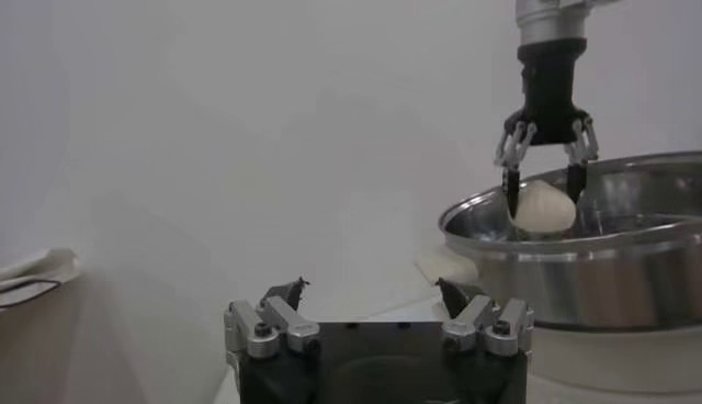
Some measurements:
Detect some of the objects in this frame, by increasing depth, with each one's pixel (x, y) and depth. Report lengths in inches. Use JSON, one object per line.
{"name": "stainless steel pot", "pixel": [631, 259], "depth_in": 10.2}
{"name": "white round base", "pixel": [653, 362], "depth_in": 10.8}

